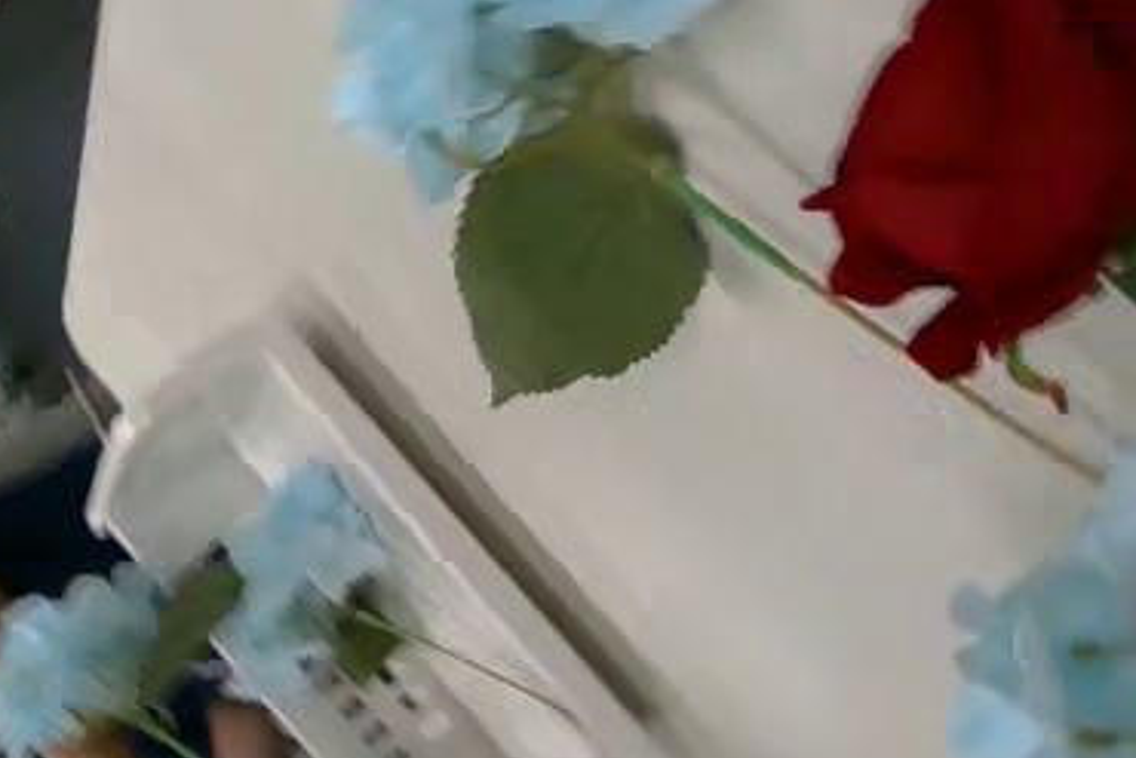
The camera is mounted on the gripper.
If the leaf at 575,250 tows the red rose at 1011,139 behind it, which way is the pair heading in the image, left or right?
left

Trimming the image upward from its lower edge, which of the leaf or the blue flower at 1048,704 is the last to be trimmed off?
the leaf

In a depth image where larger numbers mean farther from the camera, which would have the smaller value, the red rose at 1011,139 or the leaf?
the red rose

If this image were a map with north pointing down, which of the red rose at 1011,139 or the blue flower at 1048,704 would lie further north?
the blue flower

Which direction word would mislead someone about where the leaf is relative to the blue flower at 1048,704, left or right?
right

